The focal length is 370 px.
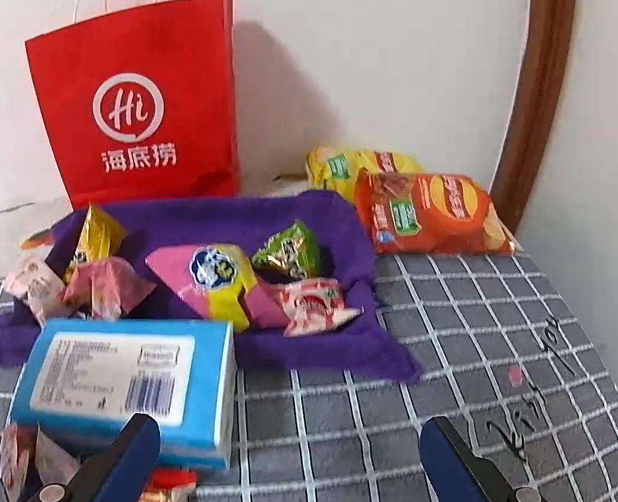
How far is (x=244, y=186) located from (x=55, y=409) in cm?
40.2

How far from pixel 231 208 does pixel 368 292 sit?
0.19 metres

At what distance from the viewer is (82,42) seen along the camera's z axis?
0.29 metres

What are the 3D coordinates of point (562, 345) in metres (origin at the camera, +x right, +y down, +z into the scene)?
(0.271, 0.085, 0.314)

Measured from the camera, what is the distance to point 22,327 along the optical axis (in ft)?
0.81

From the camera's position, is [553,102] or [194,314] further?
[553,102]

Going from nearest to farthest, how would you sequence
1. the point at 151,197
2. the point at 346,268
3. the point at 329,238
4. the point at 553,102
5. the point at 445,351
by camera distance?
the point at 445,351 → the point at 346,268 → the point at 329,238 → the point at 151,197 → the point at 553,102

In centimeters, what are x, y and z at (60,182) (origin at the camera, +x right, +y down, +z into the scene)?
(-39.8, -13.1, 49.5)

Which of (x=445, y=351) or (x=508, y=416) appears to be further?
(x=445, y=351)

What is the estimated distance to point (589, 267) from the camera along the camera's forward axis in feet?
1.47

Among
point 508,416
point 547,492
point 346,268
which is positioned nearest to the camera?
point 547,492

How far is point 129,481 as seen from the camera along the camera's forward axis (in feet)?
0.23

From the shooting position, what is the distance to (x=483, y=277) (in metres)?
0.39

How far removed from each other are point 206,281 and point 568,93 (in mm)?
597

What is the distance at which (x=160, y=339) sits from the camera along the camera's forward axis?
8.76 inches

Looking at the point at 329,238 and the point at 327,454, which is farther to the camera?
the point at 329,238

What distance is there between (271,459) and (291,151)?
17.36 inches

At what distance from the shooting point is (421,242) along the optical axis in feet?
1.29

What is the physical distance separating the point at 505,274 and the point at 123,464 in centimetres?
43.1

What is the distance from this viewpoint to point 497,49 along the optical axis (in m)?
0.48

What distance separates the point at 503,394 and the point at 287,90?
45.9 centimetres

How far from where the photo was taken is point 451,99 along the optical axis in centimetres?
52.8

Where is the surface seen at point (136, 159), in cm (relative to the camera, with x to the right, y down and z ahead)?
(-19.8, -11.6, 39.1)
